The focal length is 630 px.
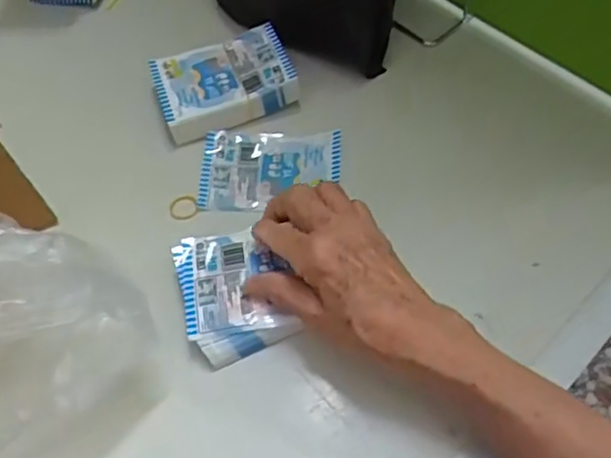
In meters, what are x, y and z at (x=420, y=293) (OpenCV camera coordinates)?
(0.066, 0.037, 0.365)

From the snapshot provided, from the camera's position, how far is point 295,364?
0.40 meters

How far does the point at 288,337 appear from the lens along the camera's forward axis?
1.321ft

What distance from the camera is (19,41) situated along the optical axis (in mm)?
580

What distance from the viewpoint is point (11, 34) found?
0.58 meters

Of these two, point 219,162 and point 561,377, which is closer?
point 561,377

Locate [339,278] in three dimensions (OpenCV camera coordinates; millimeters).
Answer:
(19, 27, 350)

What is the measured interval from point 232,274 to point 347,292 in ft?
0.32

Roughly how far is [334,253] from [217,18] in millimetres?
306

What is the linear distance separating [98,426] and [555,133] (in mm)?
373

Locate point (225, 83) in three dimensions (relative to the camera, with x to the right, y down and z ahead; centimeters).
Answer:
(-6.3, -11.4, 49.6)

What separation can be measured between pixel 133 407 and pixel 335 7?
33.1 cm

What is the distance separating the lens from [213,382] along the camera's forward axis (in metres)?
0.40

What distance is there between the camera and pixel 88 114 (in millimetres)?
591

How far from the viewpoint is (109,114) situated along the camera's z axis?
58.8cm

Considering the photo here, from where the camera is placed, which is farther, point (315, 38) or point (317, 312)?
point (315, 38)

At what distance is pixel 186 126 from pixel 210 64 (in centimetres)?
5.9

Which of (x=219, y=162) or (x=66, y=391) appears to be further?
(x=219, y=162)

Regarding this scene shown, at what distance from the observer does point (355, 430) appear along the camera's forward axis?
387mm

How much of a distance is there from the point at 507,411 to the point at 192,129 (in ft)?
0.99

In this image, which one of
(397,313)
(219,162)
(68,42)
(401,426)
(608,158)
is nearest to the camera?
(397,313)

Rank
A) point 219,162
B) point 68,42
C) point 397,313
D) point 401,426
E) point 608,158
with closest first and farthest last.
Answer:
1. point 397,313
2. point 401,426
3. point 608,158
4. point 219,162
5. point 68,42

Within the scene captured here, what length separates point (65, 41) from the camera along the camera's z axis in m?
0.59
